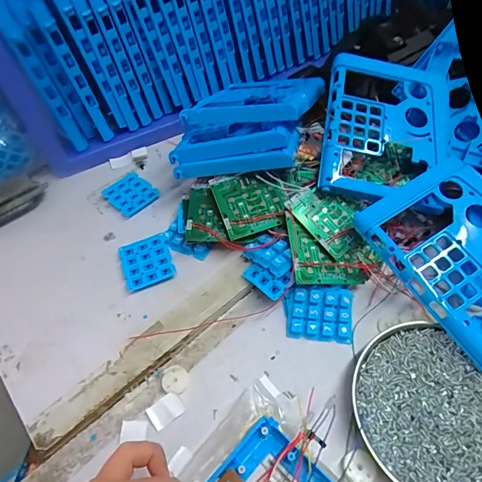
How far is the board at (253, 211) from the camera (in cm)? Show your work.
Edges: (221, 217), (286, 195)
Real size ≈ 7.0 cm
Apparent size = √((286 - 221)² + (217 - 195)²) = 69 px
Focal length ≈ 380 px
Depth = focal length · real size / apparent size = 380 · 7.0 / 69 = 38.6 cm
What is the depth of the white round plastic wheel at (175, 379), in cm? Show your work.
Edges: (176, 365), (176, 394)
Real size ≈ 2.6 cm
Apparent size = 394 - 365 = 29 px
Depth = focal length · real size / apparent size = 380 · 2.6 / 29 = 34.1 cm
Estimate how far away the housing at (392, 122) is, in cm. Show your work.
Edges: (378, 59), (378, 198)
Real size ≈ 14.9 cm
Apparent size = 198 - 59 = 139 px
Depth = focal length · real size / apparent size = 380 · 14.9 / 139 = 40.7 cm
